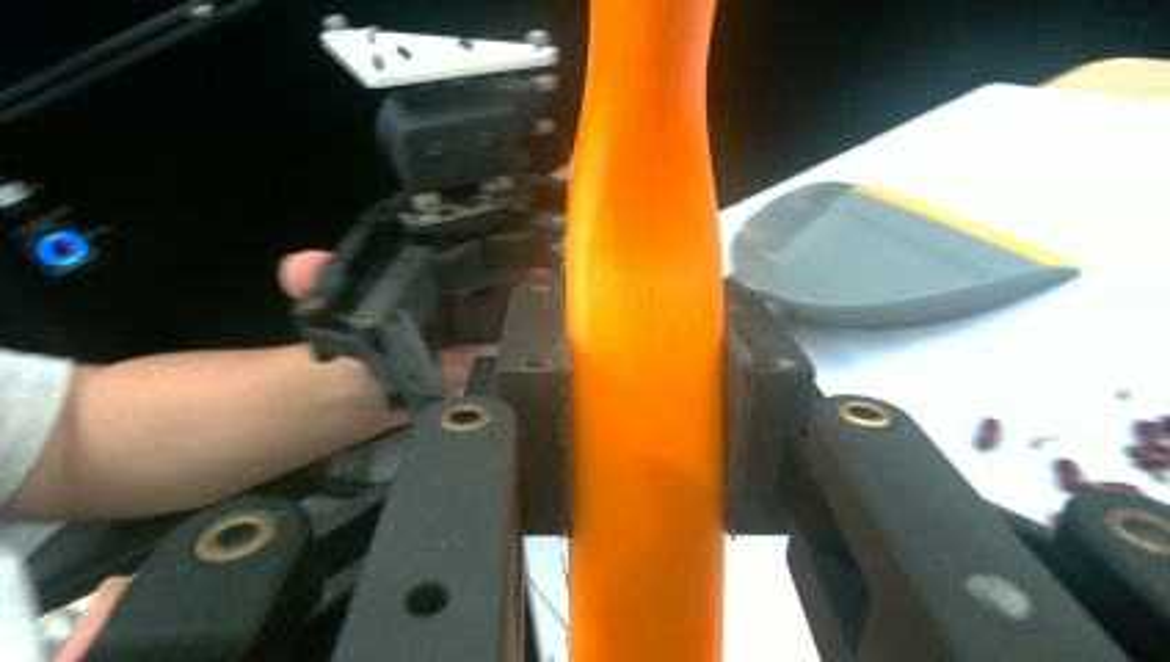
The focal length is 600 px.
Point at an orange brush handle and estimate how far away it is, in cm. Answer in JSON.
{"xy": [644, 274], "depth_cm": 7.9}
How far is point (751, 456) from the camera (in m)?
0.08
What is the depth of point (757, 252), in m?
0.41
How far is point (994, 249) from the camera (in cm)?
34.6
